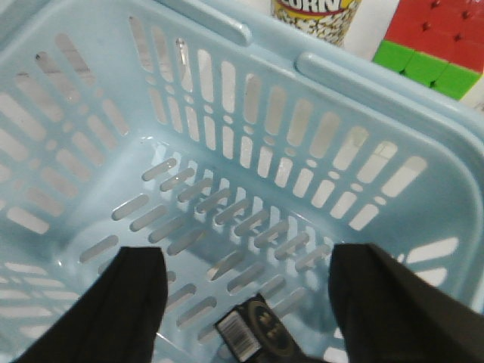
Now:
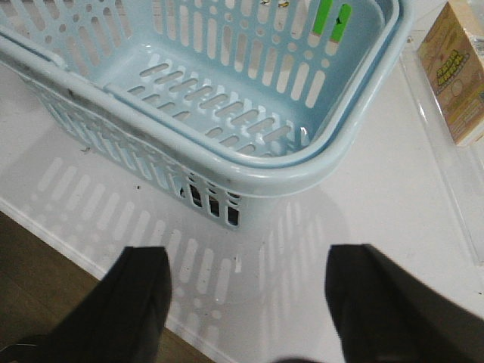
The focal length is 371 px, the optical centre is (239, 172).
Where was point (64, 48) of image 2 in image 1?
[41, 183]
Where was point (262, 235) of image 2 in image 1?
out of view
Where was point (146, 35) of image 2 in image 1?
[147, 125]
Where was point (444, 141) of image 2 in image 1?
out of view
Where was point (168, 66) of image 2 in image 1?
[176, 162]
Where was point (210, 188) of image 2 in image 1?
out of view
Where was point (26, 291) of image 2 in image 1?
hidden
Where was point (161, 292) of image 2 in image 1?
on the gripper
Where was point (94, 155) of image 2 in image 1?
hidden
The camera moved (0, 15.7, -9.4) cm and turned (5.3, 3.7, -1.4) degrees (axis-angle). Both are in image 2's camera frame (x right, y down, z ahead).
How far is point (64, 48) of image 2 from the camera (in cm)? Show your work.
Match in image 1: (41, 183)
Lens distortion: small
Without the rotation = (41, 183) rotated by (-5.3, -3.7, 1.4) degrees = (7, 213)
Parallax in y = 213 - 48 = 165 px
Pixels from centre = 213 - 172 = 41 px
Depth = (focal length * move down - pixels from centre * move ahead) / parallax = (371 * 15.7 - 41 * (-9.4)) / 165 = (5824.7 - (-385.4)) / 165 = 6210.1 / 165 = 37.6 cm
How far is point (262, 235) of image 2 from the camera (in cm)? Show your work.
Match in image 1: out of view, so can't triangulate
Depth ≈ 38.0 cm
